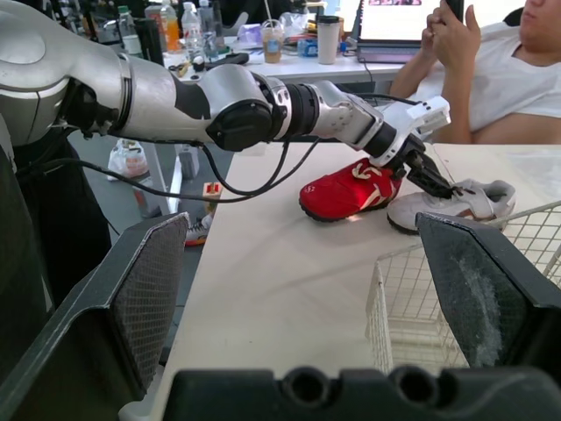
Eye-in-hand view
How far back from the lens is the spot at <50, 37>, in centimeters? 23.3 centimetres or so.
Could you check if the spot at <193, 136> is closer to the camera than 10 centimetres? No.
Compute the depth difference, the spot at <464, 122> minus the spot at <16, 312>. [centimeters] The spot at <464, 122> is farther by 60.8 centimetres.
Would the spot at <344, 183> be farther from the viewpoint than the spot at <203, 17>? No.
What depth would a depth sensor at the camera report for the spot at <208, 259>, in centimeters? About 43.9 centimetres from the camera.
how far apart the spot at <50, 37> and the spot at <344, 183>
[centimeters] roughly 36.4 centimetres
